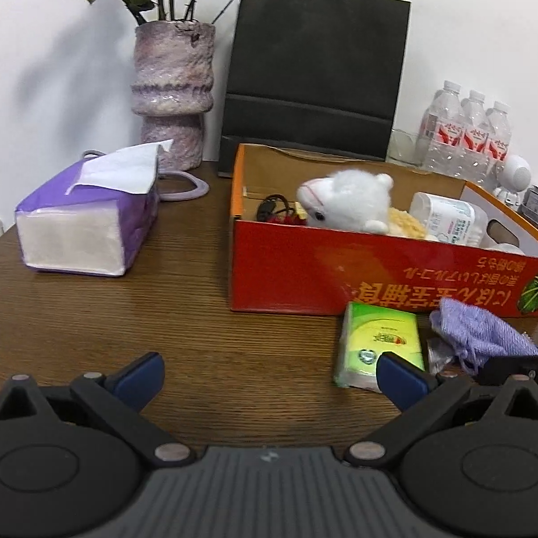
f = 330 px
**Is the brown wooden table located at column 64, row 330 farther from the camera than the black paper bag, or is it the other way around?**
black paper bag

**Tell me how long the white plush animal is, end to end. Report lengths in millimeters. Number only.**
64

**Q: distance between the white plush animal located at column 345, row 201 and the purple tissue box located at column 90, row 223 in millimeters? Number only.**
184

